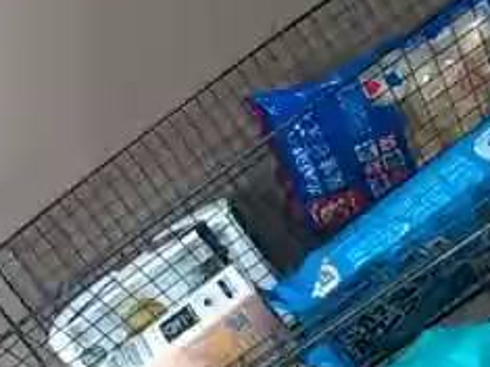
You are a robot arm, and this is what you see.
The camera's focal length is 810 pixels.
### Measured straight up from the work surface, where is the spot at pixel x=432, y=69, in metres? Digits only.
0.054

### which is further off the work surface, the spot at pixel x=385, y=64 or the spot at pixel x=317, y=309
spot at pixel x=317, y=309

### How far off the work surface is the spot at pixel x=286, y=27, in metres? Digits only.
0.026

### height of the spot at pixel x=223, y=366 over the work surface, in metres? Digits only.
0.183

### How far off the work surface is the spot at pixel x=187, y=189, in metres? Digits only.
0.000

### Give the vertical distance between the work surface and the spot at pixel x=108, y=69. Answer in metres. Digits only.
0.000

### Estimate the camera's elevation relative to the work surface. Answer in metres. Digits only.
0.601

